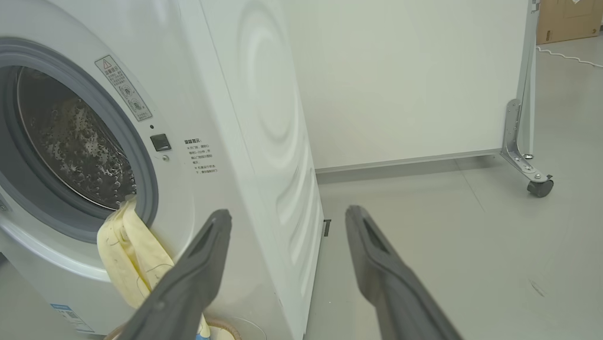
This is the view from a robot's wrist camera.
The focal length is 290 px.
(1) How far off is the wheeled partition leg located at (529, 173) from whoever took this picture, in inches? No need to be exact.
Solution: 34 inches from the camera.
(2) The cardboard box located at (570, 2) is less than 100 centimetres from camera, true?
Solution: no
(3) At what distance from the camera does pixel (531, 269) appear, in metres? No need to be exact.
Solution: Roughly 0.64 metres from the viewpoint.
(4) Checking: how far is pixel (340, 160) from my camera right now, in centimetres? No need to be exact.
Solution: Around 105 centimetres.
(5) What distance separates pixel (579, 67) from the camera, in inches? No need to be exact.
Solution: Roughly 67 inches.
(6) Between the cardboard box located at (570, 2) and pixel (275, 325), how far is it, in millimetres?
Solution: Somewhere around 2701 millimetres.
